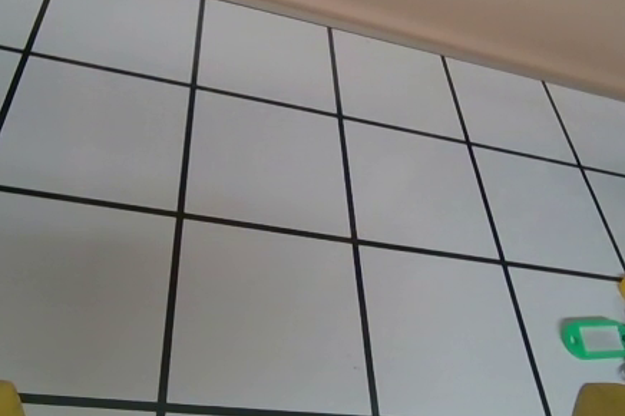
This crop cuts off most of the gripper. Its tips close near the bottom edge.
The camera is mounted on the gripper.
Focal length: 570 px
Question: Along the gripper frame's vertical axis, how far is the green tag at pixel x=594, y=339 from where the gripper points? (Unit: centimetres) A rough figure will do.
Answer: 15 cm down

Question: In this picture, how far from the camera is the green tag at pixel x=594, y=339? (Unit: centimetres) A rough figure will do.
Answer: Around 33 cm

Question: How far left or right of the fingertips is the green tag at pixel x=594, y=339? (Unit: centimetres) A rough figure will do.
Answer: 18 cm right

